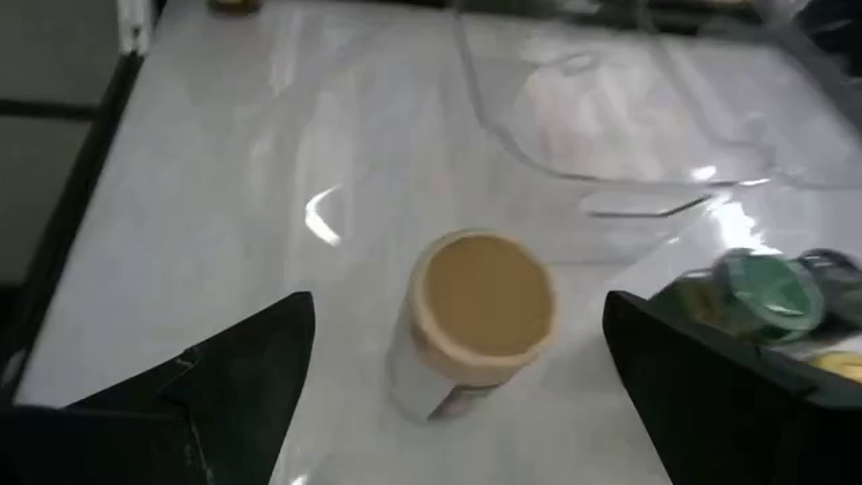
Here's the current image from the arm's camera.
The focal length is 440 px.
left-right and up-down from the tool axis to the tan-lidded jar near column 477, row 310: 0.8 centimetres right, then 2.5 centimetres down
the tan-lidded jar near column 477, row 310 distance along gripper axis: 4.7 centimetres
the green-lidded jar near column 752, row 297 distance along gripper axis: 7.8 centimetres
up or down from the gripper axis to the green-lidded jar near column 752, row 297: down
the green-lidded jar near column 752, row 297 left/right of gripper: right
